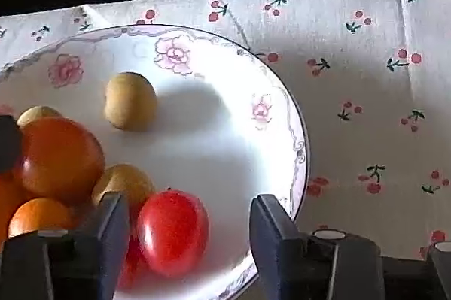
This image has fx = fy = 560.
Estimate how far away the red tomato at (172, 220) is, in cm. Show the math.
True size ≈ 3.5 cm
Edges: (172, 189), (172, 277)
Apparent size = 277 − 189 = 88 px
Depth = focal length × true size ÷ apparent size = 560 × 3.5 ÷ 88 = 22.3 cm
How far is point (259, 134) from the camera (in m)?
0.25
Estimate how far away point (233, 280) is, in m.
0.19
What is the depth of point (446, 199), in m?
0.23
